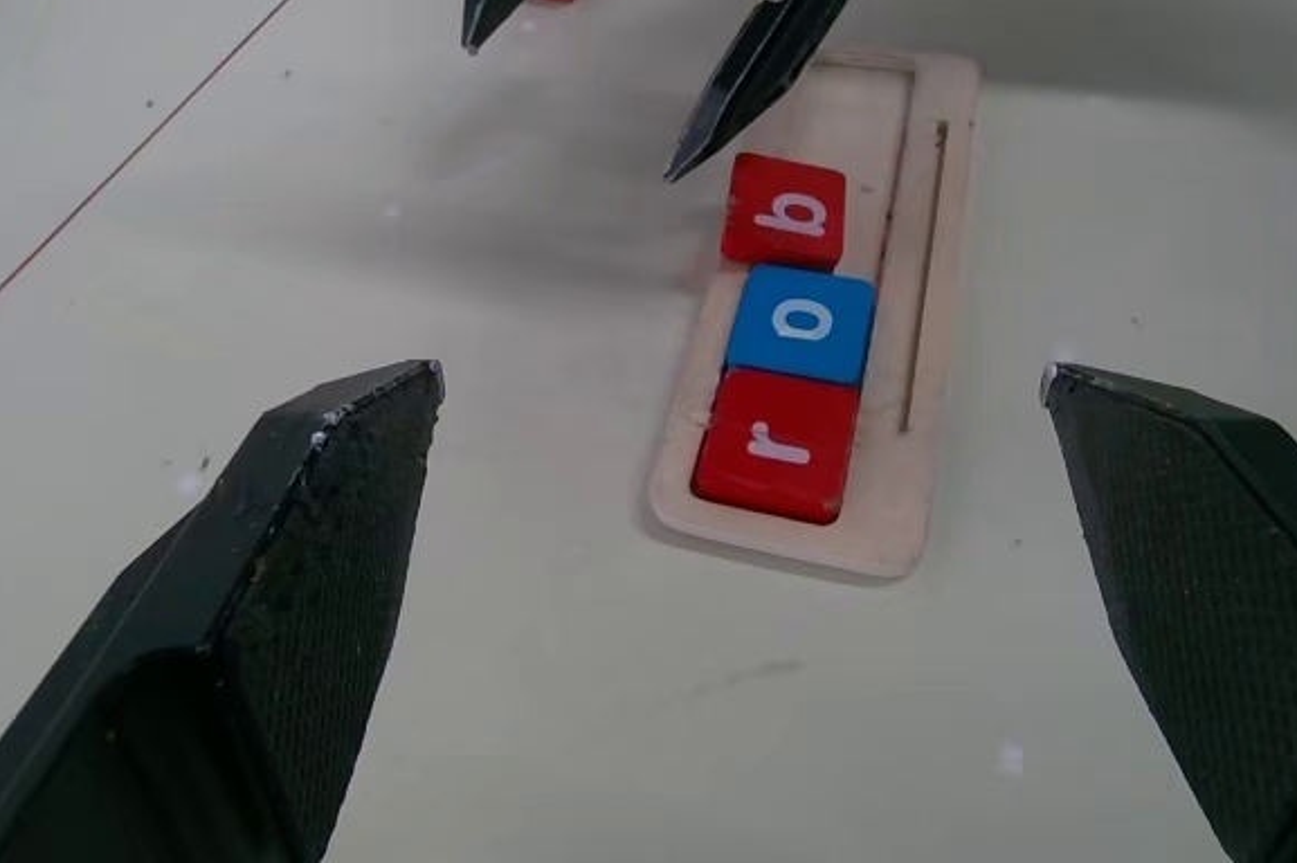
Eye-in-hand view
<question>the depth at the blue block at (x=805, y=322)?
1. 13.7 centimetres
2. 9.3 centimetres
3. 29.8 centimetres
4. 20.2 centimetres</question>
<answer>4.</answer>
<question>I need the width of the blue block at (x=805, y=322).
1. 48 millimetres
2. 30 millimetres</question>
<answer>2.</answer>
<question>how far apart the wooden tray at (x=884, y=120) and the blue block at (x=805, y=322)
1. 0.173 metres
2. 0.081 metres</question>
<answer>2.</answer>
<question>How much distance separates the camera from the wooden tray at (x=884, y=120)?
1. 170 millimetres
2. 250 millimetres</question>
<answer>2.</answer>
